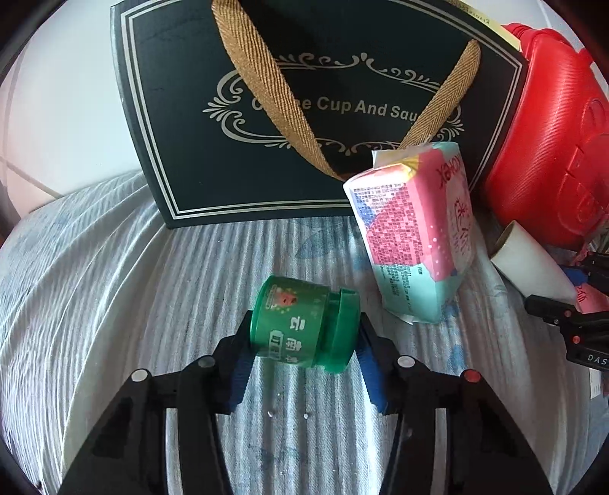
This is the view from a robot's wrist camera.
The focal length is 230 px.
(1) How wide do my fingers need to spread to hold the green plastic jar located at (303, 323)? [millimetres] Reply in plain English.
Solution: Measured across, the green plastic jar located at (303, 323) comes to 45 mm.
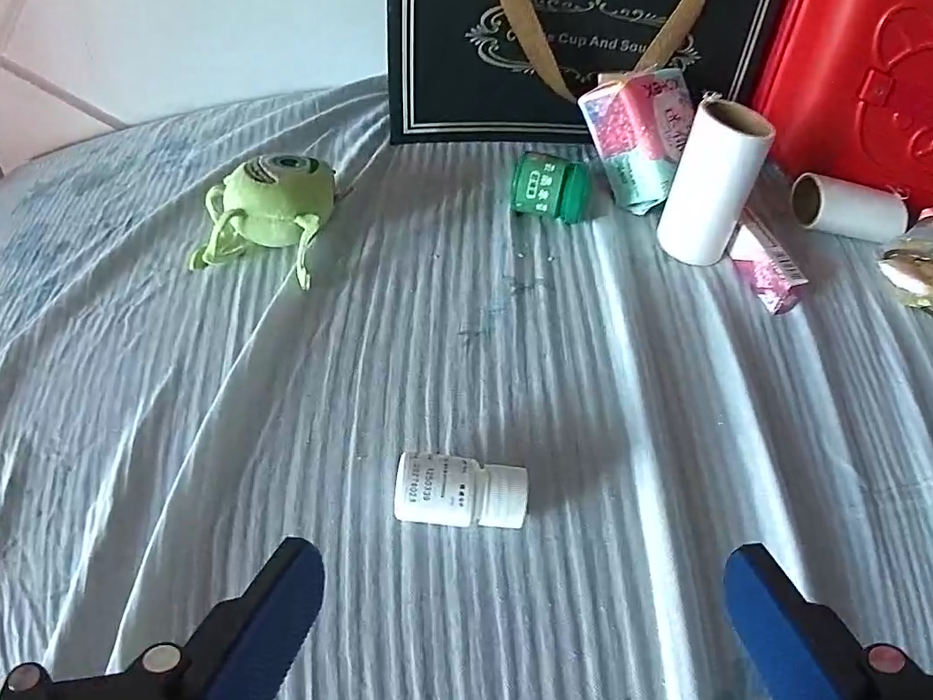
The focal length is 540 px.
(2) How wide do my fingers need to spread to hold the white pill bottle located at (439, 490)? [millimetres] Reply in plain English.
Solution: Measured across, the white pill bottle located at (439, 490) comes to 26 mm.
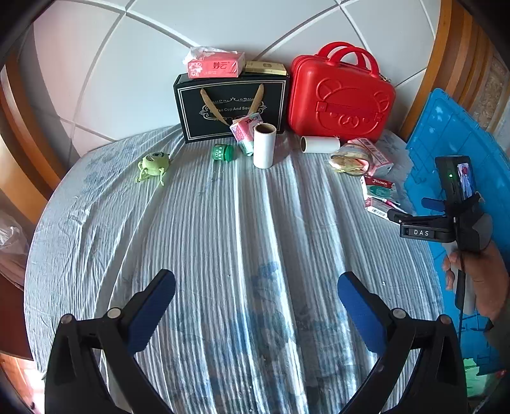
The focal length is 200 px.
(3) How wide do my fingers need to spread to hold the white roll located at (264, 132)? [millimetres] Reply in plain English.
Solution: Measured across, the white roll located at (264, 132) comes to 44 mm.
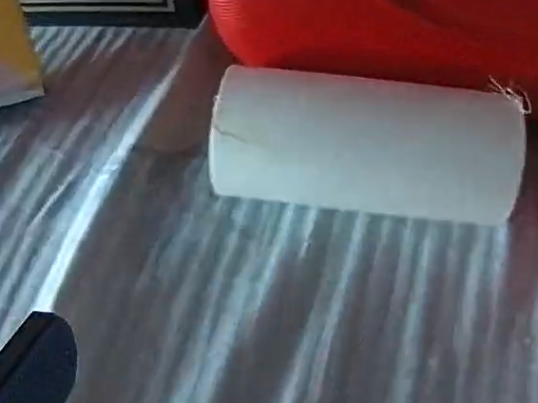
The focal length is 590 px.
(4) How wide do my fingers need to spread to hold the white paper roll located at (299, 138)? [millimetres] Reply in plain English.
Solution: Measured across, the white paper roll located at (299, 138) comes to 43 mm.
